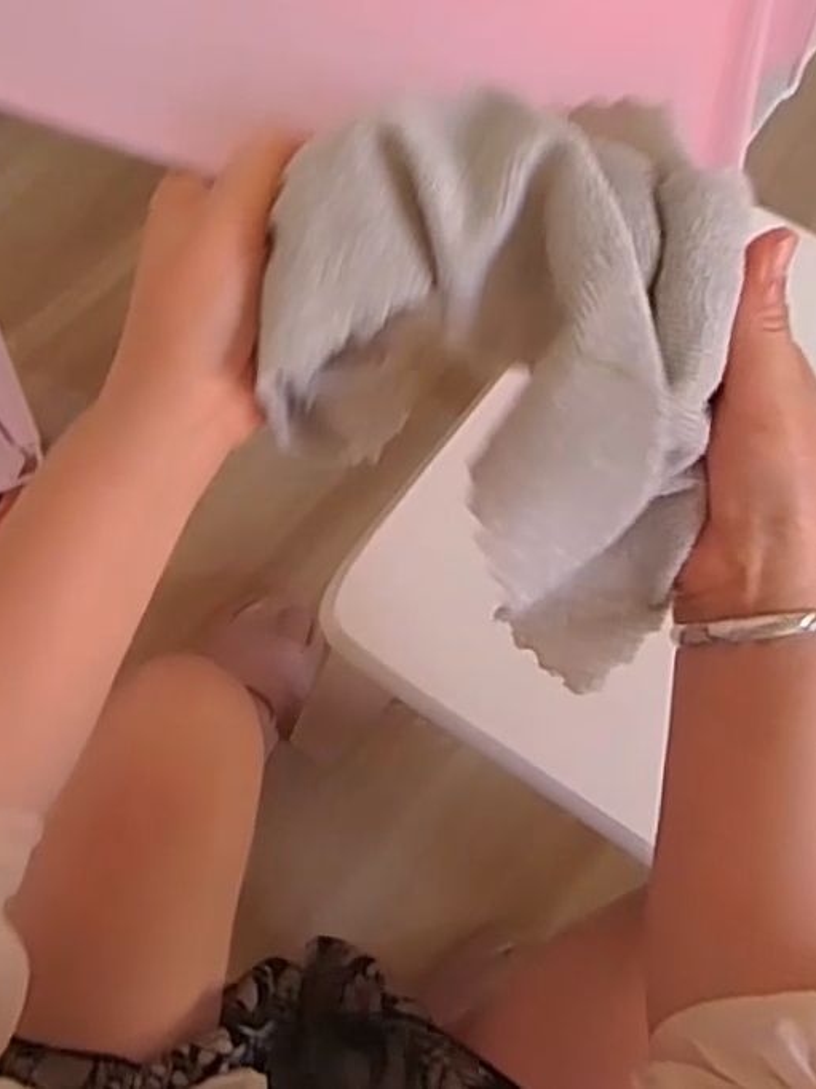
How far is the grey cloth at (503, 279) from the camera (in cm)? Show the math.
Edges: (583, 104), (583, 692)
Real span ≈ 18.3 cm
Span in pixels = 692 - 104 = 588 px
Focal length ≈ 930 px
Distance from the camera = focal length * real span / span in pixels = 930 * 18.3 / 588 = 28.9 cm
